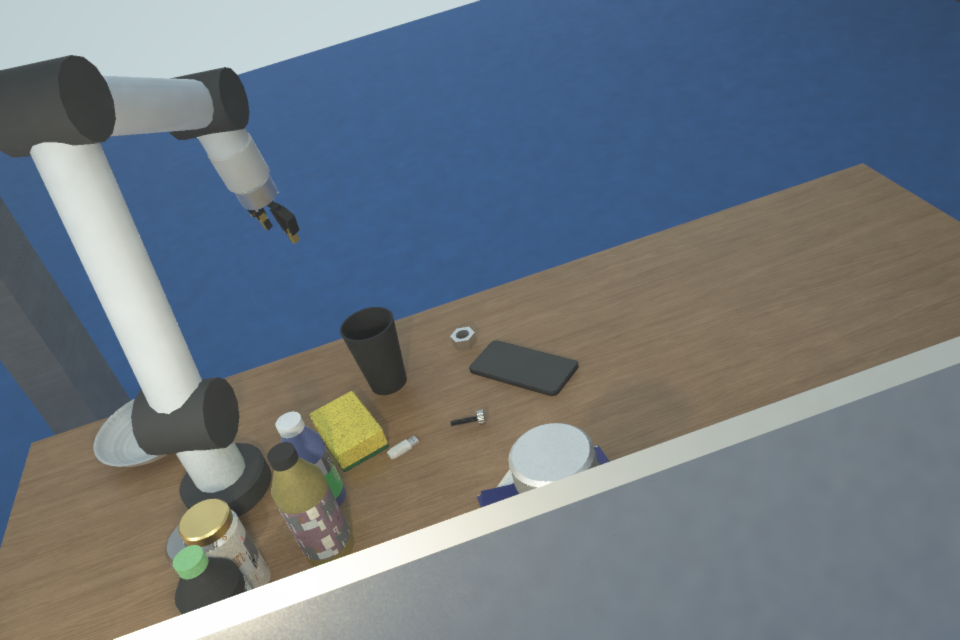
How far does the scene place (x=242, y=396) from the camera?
1228 millimetres

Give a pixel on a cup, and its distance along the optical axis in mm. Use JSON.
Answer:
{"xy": [377, 349], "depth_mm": 1098}

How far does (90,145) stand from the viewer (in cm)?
82.6

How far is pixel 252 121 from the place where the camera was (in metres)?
4.388

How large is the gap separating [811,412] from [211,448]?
71.3cm

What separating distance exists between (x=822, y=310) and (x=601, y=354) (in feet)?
0.980

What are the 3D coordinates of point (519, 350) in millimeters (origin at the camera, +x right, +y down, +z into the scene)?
(56, 43, 1157)

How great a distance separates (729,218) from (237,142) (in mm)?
767

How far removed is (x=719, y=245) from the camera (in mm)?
1266

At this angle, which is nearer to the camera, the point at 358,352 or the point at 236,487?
the point at 236,487

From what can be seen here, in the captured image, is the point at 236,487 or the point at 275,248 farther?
the point at 275,248

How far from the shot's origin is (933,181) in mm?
2565

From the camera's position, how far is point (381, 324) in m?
1.152

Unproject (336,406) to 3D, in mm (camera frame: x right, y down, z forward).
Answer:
(-194, 117, 1106)

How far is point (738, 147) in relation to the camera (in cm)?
300.7

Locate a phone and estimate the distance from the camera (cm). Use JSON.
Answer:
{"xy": [524, 367], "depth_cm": 112.5}

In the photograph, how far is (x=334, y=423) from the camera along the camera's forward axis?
1.079 meters

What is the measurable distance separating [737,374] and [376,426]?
46.4 cm

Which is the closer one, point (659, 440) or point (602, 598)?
point (602, 598)
